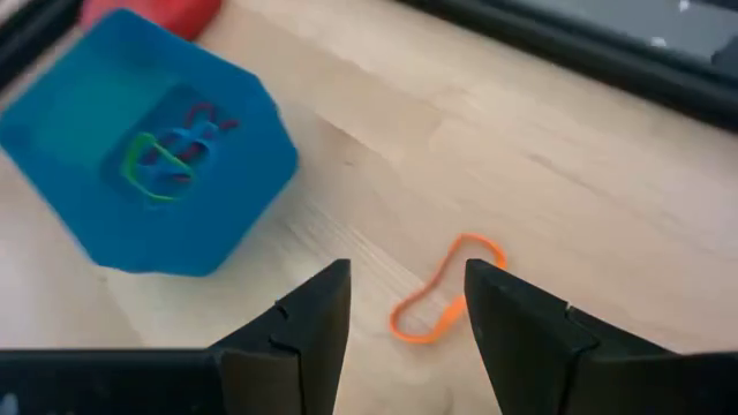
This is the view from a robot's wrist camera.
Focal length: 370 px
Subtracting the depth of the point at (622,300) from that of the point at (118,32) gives 10.7 cm.
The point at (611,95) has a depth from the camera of 21.3 cm.
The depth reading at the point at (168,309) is 23.9 cm.
